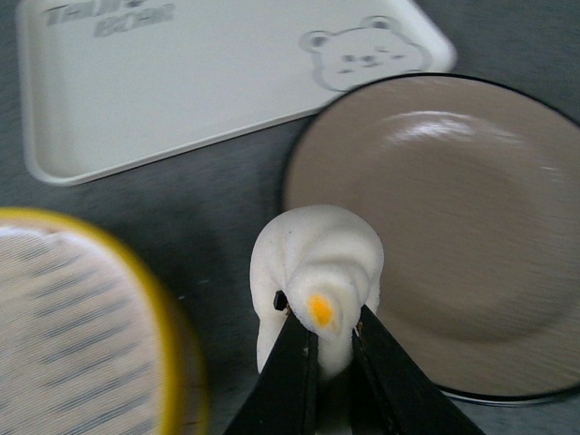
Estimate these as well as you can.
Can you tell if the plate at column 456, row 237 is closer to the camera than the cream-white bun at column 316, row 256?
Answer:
Nope.
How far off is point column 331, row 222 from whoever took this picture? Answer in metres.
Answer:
About 0.096 m from the camera.
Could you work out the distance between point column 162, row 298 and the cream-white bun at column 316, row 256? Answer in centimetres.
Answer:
Around 12.7 cm, point to point.
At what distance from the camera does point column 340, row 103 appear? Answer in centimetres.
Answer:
Approximately 26.7 cm.
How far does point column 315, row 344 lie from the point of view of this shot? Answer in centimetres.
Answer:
It's about 7.5 cm away.
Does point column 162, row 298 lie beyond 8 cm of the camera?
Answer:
Yep.
